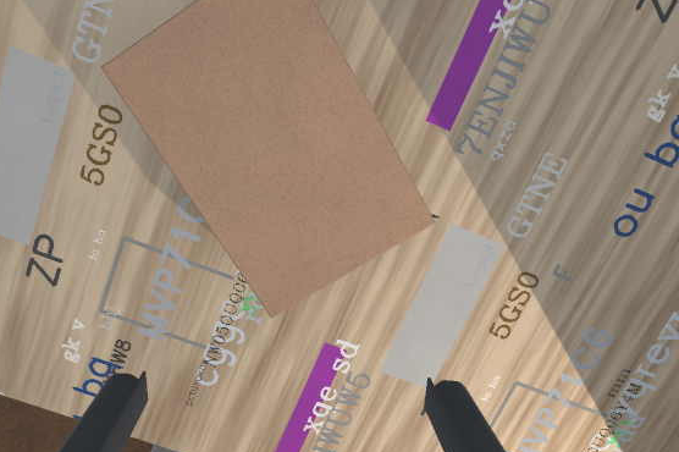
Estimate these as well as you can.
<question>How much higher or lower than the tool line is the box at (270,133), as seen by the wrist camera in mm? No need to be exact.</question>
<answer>Up by 62 mm.</answer>
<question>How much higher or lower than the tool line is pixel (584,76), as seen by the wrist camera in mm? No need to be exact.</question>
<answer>Up by 93 mm.</answer>
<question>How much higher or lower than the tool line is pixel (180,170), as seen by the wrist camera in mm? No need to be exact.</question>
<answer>Up by 44 mm.</answer>
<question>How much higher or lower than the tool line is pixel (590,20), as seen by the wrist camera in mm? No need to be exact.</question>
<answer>Up by 124 mm.</answer>
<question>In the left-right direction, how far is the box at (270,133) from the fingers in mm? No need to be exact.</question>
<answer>Left by 9 mm.</answer>
